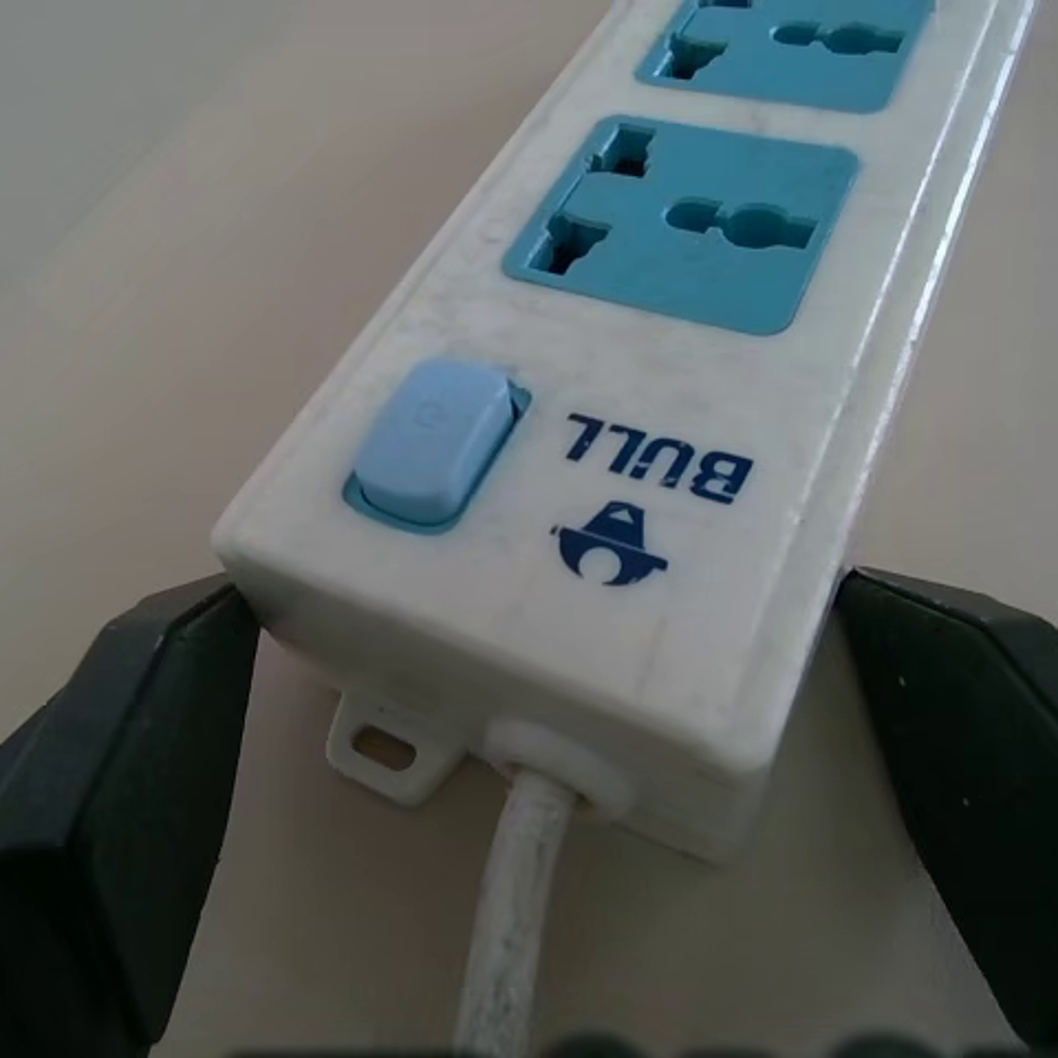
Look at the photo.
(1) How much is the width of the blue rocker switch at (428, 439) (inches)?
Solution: ~0.5 in.
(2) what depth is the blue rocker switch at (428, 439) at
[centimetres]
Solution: ~8.2 cm.
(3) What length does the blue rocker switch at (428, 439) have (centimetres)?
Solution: ~1.8 cm.
